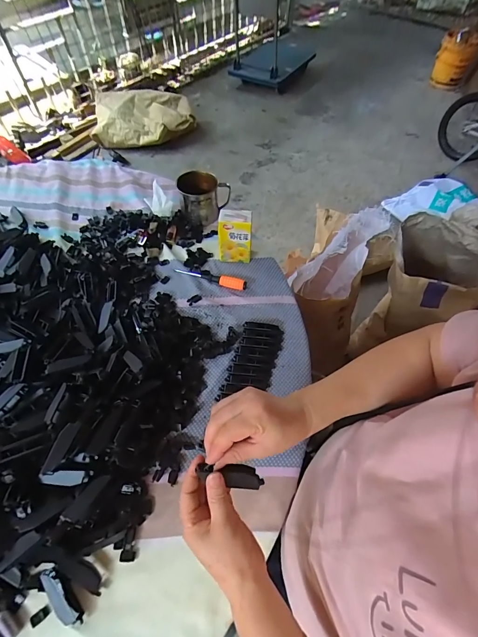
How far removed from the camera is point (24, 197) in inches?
33.27

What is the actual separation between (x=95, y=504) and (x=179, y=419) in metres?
0.16

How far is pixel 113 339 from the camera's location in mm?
576

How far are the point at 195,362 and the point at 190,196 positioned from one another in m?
0.38

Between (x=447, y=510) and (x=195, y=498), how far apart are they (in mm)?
230

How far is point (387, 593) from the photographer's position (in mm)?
206

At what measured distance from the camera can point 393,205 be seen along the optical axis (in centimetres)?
215.6

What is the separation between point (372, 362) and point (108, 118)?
2690 millimetres

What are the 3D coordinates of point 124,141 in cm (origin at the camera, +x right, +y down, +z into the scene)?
(-83.0, -128.7, 241.1)

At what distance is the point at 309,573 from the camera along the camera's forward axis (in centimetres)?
37.0

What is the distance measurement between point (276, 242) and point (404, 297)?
1061mm

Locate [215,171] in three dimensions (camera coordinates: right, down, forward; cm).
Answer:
(-16.4, -104.8, 236.8)

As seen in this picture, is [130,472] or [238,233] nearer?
[130,472]

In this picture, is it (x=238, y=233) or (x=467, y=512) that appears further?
(x=238, y=233)

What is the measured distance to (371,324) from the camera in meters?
1.43

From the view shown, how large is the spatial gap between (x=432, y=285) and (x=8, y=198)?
3.816ft

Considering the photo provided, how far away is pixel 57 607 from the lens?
40.8 centimetres

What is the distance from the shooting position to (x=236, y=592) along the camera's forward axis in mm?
303

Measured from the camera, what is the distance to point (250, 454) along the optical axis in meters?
0.34

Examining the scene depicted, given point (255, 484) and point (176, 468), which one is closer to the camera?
point (255, 484)

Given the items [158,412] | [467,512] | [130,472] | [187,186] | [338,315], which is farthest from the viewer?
[338,315]

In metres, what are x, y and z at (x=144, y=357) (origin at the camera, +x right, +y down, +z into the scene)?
(-0.154, 0.064, 0.539)

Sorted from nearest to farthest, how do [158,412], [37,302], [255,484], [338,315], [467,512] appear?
[467,512] → [255,484] → [158,412] → [37,302] → [338,315]
